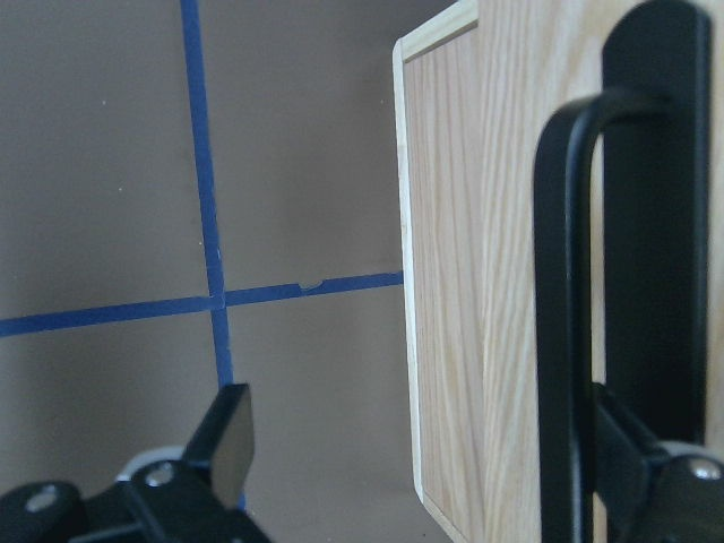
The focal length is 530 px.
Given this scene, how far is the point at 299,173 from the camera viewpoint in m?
0.347

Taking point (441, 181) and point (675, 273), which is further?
point (441, 181)

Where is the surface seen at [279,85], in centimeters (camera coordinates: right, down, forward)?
(-5.8, -11.7, 33.4)

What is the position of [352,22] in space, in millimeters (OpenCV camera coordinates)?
(-12, -161, 344)

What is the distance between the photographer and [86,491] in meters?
0.328

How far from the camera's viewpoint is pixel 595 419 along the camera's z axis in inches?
5.04

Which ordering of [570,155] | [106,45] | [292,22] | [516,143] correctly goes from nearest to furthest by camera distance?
1. [570,155]
2. [516,143]
3. [106,45]
4. [292,22]

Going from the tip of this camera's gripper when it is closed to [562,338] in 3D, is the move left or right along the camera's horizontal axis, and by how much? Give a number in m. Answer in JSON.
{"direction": "right", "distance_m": 0.034}

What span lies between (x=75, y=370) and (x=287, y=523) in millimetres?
182

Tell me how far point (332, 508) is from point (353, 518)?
21 millimetres

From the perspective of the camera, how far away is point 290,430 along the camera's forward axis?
37.2 centimetres

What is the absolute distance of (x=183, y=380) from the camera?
1.116 ft

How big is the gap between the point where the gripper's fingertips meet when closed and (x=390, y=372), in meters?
0.238

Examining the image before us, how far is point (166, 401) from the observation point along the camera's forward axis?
1.110 ft

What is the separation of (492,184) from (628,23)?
0.082 meters

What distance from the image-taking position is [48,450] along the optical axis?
1.040 feet

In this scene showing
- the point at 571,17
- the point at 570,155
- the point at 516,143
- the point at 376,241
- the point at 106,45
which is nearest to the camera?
the point at 570,155

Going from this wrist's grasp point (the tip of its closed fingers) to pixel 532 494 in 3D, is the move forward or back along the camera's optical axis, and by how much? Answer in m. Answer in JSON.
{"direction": "forward", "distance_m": 0.063}

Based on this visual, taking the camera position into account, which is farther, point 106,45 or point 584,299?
point 106,45

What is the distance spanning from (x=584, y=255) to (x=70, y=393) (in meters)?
0.310

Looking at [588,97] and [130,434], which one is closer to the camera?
[588,97]

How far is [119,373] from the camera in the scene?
325 millimetres

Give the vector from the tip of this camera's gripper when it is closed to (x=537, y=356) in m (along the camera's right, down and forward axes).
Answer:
(0.031, -0.016, -0.024)

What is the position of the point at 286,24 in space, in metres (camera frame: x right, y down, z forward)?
(-0.053, -0.153, 0.330)

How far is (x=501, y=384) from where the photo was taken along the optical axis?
231 mm

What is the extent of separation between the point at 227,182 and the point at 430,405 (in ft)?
0.659

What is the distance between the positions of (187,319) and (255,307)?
0.043 m
